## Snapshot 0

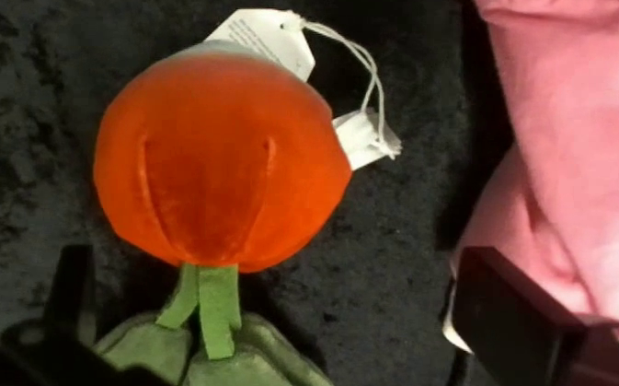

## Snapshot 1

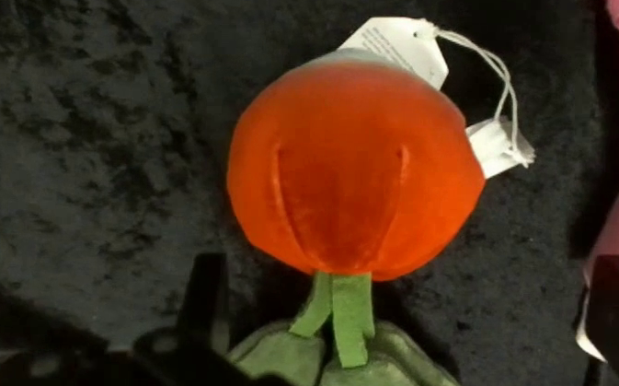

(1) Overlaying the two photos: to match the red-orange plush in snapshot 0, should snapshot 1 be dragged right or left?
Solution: Left.
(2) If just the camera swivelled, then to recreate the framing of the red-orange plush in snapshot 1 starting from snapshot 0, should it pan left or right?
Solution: Left.
